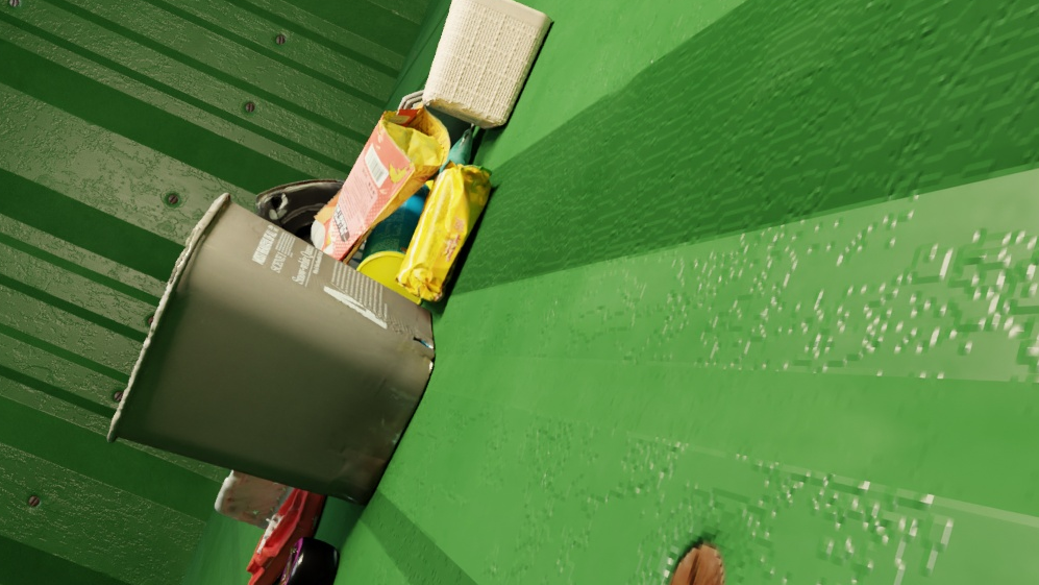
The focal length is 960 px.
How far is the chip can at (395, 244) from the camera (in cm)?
102.0
